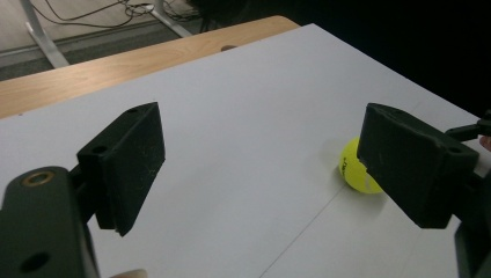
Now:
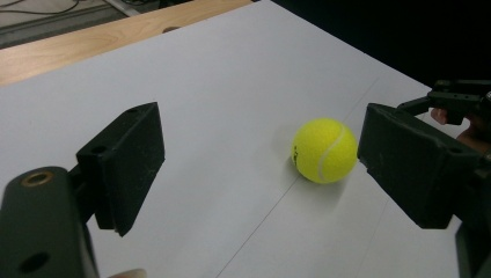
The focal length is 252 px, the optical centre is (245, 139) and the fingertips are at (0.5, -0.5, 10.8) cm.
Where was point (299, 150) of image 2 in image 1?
[348, 160]
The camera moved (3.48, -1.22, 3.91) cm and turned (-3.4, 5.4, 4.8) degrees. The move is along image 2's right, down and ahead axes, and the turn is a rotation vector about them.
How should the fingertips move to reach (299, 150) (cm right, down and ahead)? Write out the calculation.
Match in image 1: (348, 160)
Lens distortion: small
Without the rotation = (348, 160) rotated by (3.4, -5.4, -4.8) degrees = (322, 137)
Shift in x = 322 - 299 = 23 px
Pixels from centre = 322 - 245 = 77 px
Depth = (focal length * move right - pixels from centre * move ahead) / shift = (252 * 3.48 - 77 * 3.91) / 23 = (876.96 - 301.07) / 23 = 575.89 / 23 = 25.0 cm
Right of the camera = (x - centre x) * depth / focal length = (299 - 245) * 25.0 / 252 = 5.4 cm
Down from the camera = (y - centre y) * depth / focal length = (150 - 139) * 25.0 / 252 = 1.1 cm
From the fingertips = (right, down, depth) - fingertips = (5.4, 1.1, 25.0) - (0.5, -0.5, 10.8) = (4.9, 1.6, 14.2) cm
Between the fingers? no
